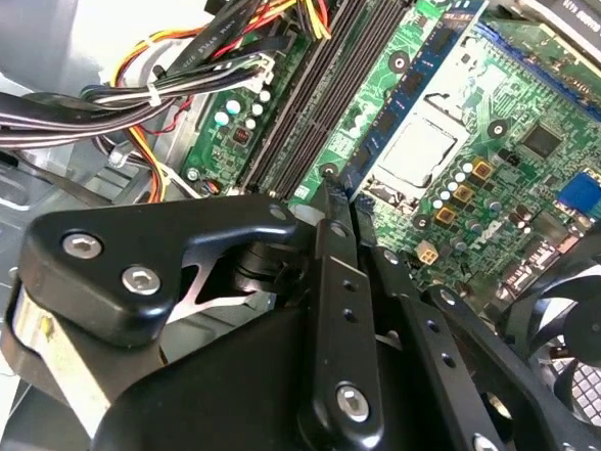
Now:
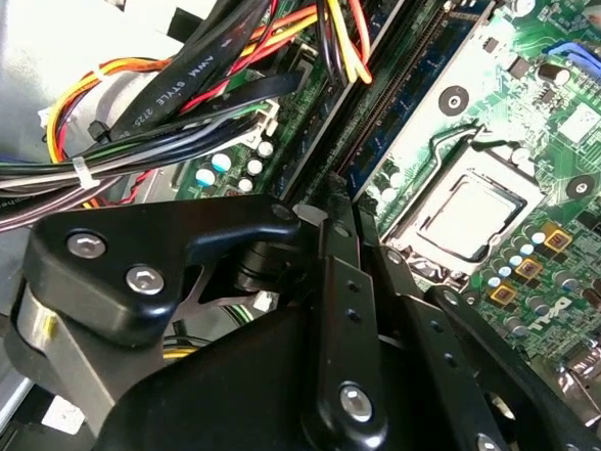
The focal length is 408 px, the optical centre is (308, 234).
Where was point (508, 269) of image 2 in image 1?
[447, 193]
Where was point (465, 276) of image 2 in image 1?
[416, 200]
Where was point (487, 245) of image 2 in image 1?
[430, 175]
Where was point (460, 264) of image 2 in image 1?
[411, 189]
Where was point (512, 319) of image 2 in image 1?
[456, 239]
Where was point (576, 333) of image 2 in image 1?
[508, 252]
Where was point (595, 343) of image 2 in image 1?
[523, 260]
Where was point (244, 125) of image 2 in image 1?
[251, 73]
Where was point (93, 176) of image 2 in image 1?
[160, 95]
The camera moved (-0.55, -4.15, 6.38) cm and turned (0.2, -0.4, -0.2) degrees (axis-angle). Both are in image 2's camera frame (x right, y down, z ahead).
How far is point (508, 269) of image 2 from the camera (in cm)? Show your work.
In image 1: (447, 193)
Lens distortion: small
With the camera's turn undone = (447, 193) rotated by (-0.2, 0.4, 0.2) degrees = (450, 195)
Parallax in y = 195 − 269 = -74 px
Pixels from centre = 195 − 234 = -39 px
Depth = (focal length × move down − pixels from centre × move ahead) / parallax = (408 × (-4.15) − (-39) × 6.38) / (-74) = (-1693.2 − (-248.82)) / (-74) = -1444.38 / (-74) = 19.5 cm
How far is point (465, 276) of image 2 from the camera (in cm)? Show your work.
In image 1: (416, 200)
Lens distortion: small
With the camera's turn undone = (416, 200) rotated by (-0.2, 0.4, 0.2) degrees = (419, 202)
Parallax in y = 202 − 276 = -74 px
Pixels from centre = 202 − 234 = -32 px
Depth = (focal length × move down − pixels from centre × move ahead) / parallax = (408 × (-4.15) − (-32) × 6.38) / (-74) = (-1693.2 − (-204.16)) / (-74) = -1489.04 / (-74) = 20.1 cm
